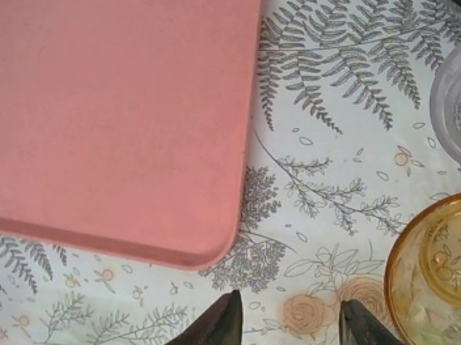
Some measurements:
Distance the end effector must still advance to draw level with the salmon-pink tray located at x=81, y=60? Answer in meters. 0.234m
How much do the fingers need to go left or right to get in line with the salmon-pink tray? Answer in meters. Left: 0.144m
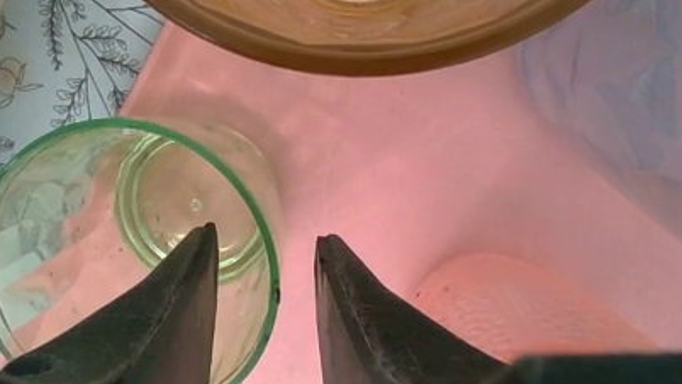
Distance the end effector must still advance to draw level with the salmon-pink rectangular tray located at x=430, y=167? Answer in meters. 0.056m
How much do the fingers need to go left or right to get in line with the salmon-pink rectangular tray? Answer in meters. Right: 0.052m
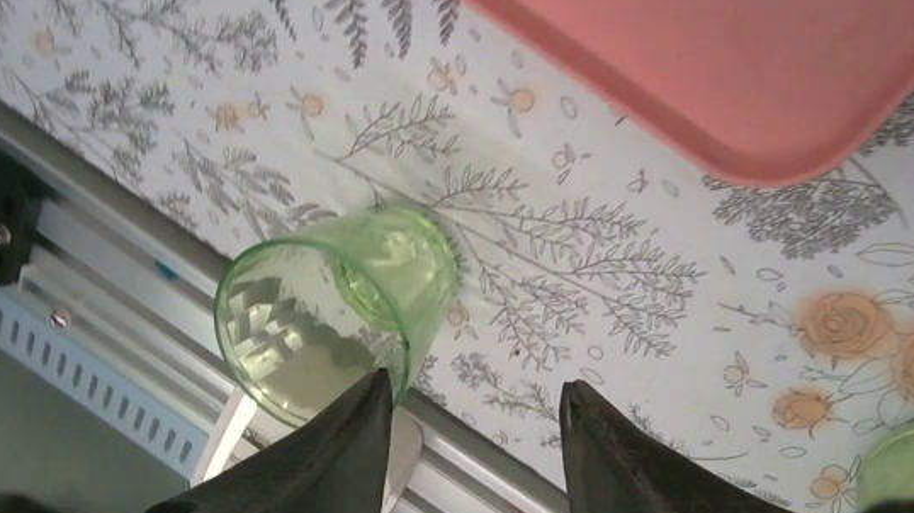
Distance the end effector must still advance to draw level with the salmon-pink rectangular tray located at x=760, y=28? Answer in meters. 0.128m
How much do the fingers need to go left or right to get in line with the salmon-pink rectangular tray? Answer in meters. Right: 0.092m
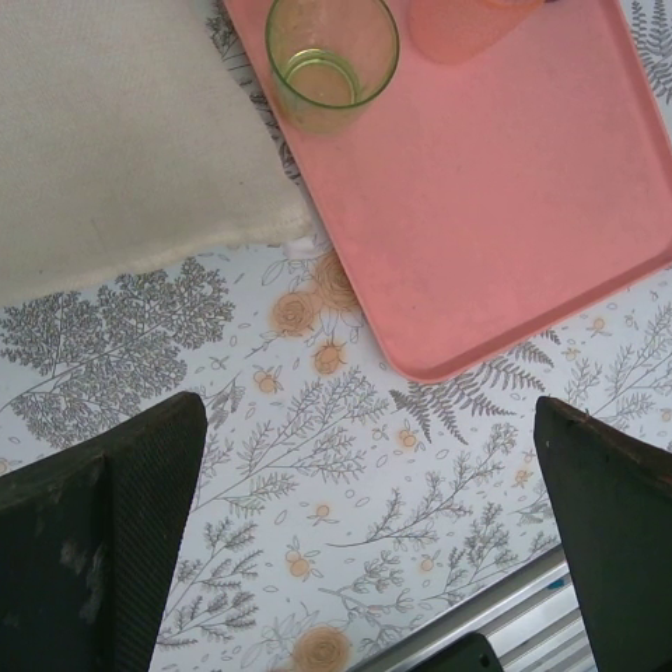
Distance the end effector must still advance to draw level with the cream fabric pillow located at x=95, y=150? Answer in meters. 0.135m
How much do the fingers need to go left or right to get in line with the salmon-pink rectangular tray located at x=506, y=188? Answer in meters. Right: 0.100m
